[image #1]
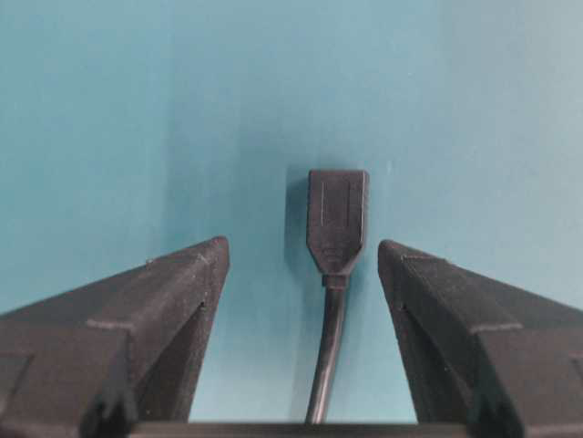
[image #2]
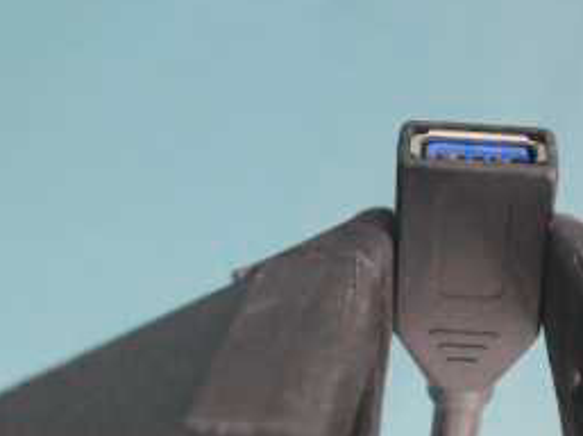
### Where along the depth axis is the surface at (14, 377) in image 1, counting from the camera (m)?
0.071 m.

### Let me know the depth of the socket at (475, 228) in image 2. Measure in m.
0.155 m.

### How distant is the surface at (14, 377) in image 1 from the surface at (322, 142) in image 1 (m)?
0.124 m.

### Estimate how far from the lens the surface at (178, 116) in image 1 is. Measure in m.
0.180 m.

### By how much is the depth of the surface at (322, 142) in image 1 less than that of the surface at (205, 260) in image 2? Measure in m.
0.169 m.

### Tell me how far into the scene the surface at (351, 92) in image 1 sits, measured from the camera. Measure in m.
0.177 m.

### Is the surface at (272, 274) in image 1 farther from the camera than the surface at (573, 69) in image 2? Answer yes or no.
No.

